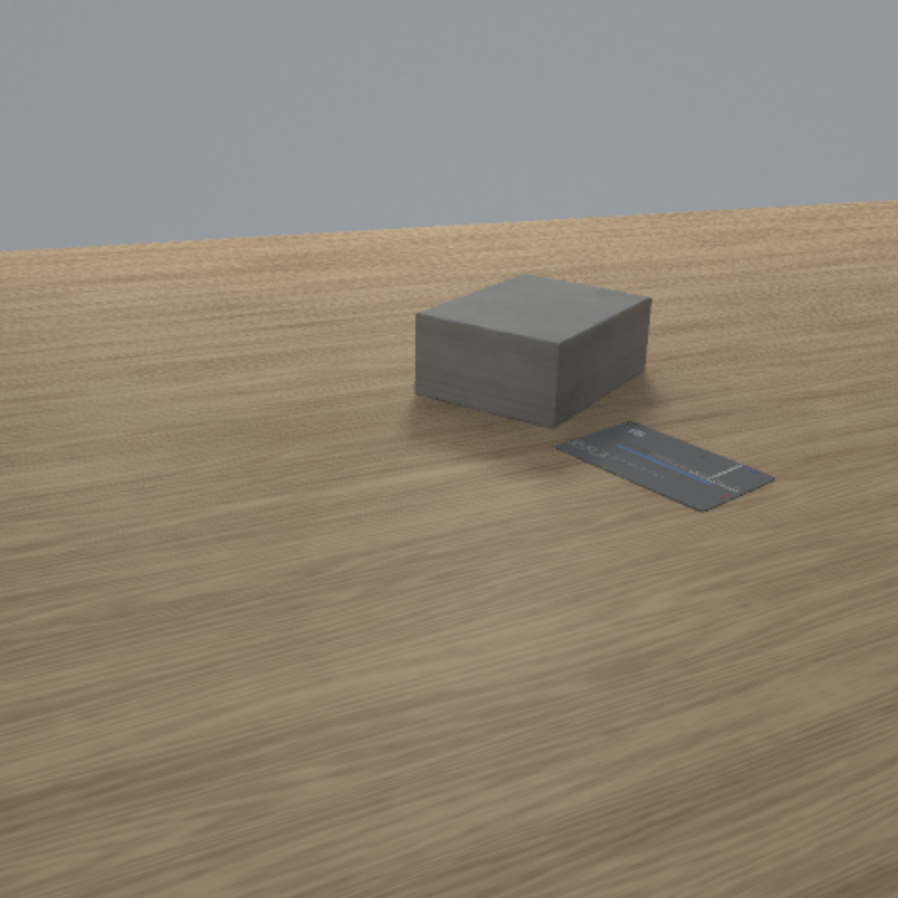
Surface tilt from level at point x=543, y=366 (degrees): 90 deg
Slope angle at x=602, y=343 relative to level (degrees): 90 deg
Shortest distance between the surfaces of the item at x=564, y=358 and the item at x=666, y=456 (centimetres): 1.5 centimeters
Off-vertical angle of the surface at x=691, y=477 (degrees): 90 deg
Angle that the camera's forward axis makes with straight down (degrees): 67 deg
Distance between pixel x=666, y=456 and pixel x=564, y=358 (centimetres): 6.7 centimeters
